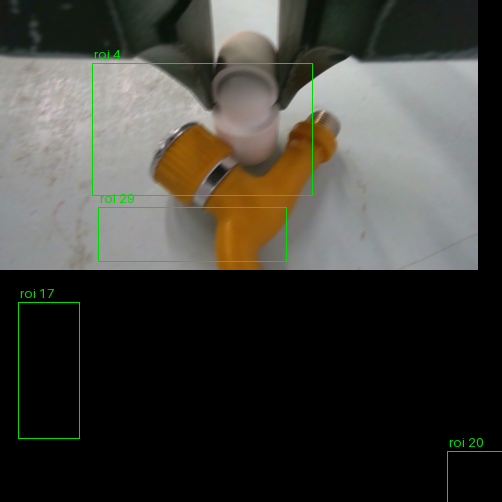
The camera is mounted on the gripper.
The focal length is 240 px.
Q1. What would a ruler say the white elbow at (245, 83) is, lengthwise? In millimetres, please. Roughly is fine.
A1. My estimate is 72 millimetres.

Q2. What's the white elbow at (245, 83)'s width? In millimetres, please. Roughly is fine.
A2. I'd say 31 millimetres.

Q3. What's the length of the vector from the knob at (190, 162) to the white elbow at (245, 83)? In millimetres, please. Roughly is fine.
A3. Approximately 44 millimetres.

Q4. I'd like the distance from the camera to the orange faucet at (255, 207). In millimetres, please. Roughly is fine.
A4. The orange faucet at (255, 207) sits about 109 millimetres away.

